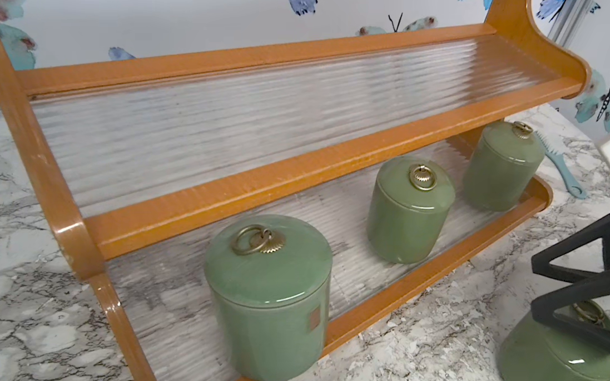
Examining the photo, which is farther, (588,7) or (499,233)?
(588,7)

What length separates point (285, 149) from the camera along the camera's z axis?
0.250 metres

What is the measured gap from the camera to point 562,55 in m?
0.396

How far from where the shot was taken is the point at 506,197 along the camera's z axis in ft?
1.345

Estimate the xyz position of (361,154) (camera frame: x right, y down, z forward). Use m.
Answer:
(0.038, -0.020, 0.244)

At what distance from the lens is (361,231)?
0.411m

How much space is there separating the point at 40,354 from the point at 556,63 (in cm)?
54.5

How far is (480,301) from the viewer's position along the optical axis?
14.07 inches

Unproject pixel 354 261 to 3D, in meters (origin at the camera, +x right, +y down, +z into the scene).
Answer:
(0.053, 0.069, 0.380)

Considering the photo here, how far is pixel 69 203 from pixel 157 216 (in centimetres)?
3.2

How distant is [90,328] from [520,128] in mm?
449

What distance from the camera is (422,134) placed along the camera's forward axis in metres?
0.270

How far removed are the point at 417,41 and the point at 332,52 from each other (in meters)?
0.105

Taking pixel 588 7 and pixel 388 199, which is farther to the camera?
pixel 588 7

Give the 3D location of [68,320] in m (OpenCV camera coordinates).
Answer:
(-0.181, 0.098, 0.319)

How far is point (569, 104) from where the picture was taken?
29.08 inches

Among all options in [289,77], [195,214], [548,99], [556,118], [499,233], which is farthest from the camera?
[556,118]

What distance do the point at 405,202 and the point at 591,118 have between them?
2.115ft

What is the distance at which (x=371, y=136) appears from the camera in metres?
0.263

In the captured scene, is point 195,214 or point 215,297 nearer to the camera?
point 195,214

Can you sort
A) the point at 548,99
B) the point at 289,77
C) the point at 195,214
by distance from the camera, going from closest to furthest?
the point at 195,214 < the point at 289,77 < the point at 548,99

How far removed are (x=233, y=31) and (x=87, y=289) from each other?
359mm

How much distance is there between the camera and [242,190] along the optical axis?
0.208 meters
